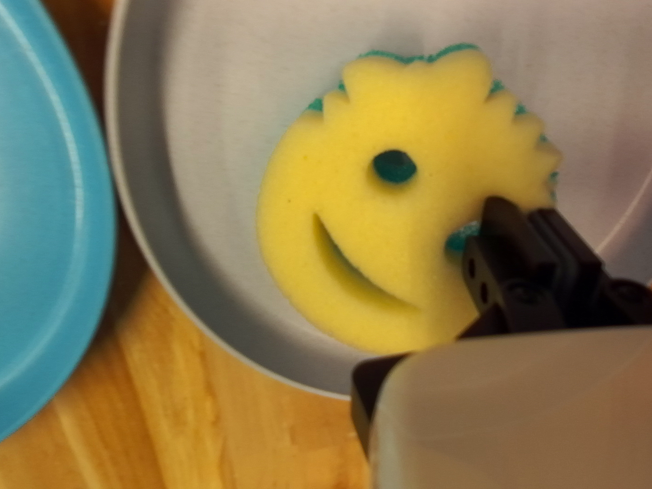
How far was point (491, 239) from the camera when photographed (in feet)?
0.464

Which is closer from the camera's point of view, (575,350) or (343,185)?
(575,350)

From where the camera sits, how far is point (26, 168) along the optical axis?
0.560 feet

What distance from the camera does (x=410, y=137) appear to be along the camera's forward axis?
14.4cm

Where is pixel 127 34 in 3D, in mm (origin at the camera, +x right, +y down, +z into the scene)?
(-60, -64, 144)

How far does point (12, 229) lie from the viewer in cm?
17.8

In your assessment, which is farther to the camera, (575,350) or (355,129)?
(355,129)

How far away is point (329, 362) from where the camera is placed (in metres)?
0.226

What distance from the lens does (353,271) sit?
0.554 feet

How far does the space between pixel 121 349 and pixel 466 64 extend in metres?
0.179

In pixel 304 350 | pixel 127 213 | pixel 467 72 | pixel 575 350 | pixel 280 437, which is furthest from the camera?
pixel 280 437

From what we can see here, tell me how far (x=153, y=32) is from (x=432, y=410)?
0.146 metres

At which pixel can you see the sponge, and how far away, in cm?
(396, 227), 15.5 cm

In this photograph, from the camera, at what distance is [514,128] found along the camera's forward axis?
0.469 feet

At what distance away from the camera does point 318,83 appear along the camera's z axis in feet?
0.591

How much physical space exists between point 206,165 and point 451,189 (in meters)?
0.093

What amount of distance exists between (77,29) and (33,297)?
103 mm

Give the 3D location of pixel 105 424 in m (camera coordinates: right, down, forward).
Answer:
(-0.104, 0.085, 0.226)

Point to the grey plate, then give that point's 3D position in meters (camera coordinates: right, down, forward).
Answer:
[206, 181], at (-0.047, -0.024, 0.186)
